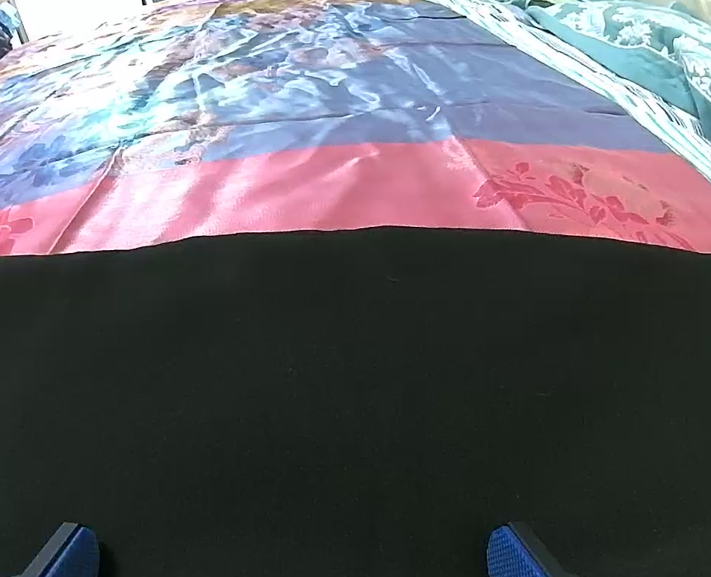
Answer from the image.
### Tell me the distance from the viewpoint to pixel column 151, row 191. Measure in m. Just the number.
0.243

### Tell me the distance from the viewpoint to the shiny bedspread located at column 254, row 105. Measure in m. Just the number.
0.344

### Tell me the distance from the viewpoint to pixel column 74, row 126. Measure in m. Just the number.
0.363

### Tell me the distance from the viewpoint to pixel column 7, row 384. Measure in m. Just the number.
0.116

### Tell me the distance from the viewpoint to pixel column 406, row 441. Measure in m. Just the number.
0.111

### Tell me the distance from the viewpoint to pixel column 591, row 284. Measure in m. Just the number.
0.156

